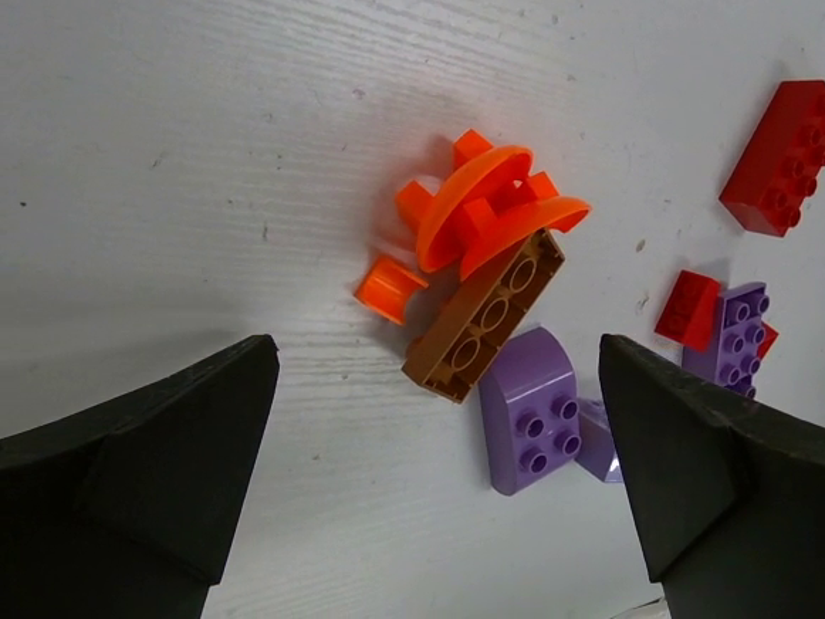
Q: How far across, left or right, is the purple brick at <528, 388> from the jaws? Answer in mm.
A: 32 mm right
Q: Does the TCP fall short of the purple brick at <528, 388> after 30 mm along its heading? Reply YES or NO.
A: NO
